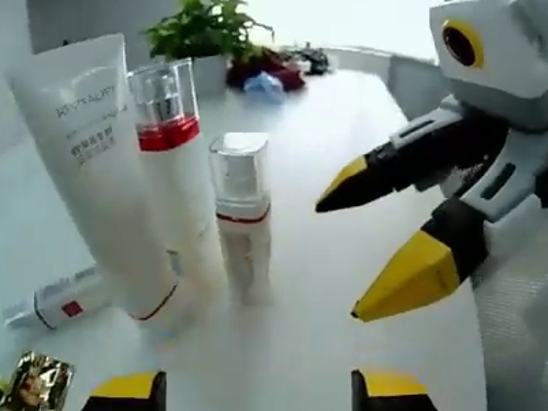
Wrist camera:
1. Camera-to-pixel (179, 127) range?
15.3 cm
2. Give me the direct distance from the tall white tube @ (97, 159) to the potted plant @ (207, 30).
79.5 cm
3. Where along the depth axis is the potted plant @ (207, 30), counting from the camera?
71.7 cm
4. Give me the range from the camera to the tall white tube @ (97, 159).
10.5 cm
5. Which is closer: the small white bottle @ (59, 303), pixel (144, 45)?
the small white bottle @ (59, 303)
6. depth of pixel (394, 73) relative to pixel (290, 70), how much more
35.4 cm
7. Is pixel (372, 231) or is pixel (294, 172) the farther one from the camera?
pixel (294, 172)
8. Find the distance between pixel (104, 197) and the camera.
11.1 cm
